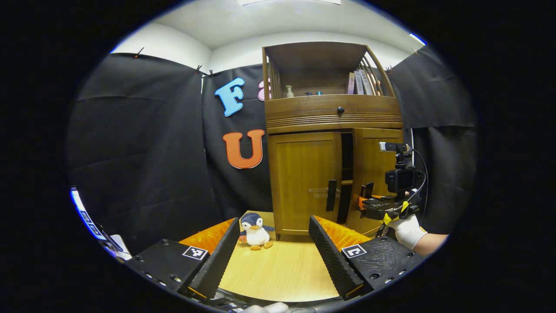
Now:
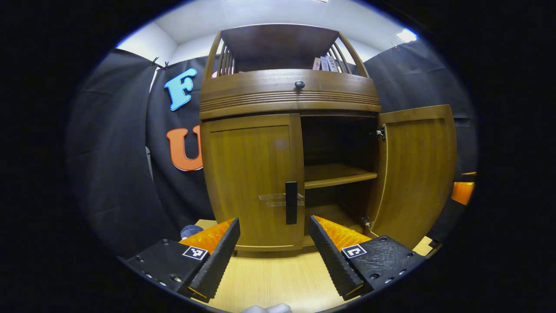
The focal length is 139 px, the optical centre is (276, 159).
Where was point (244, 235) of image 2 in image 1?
[293, 221]
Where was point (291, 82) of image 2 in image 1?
[334, 107]
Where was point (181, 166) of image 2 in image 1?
[236, 164]
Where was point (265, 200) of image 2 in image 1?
[313, 192]
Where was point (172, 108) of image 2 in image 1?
[226, 114]
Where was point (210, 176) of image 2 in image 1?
[274, 176]
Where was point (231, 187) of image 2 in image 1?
[289, 182]
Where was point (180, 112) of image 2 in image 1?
[234, 118]
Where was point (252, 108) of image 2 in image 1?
[307, 127]
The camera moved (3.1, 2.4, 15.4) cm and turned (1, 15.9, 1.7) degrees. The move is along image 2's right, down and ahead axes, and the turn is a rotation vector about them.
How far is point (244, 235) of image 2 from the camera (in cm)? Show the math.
Same point in image 1: (293, 221)
Lens distortion: too large to triangulate
Depth by eye ≈ 38.2 cm
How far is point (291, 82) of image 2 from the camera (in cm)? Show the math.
Same point in image 1: (334, 107)
Lens distortion: too large to triangulate
Depth by eye ≈ 31.2 cm
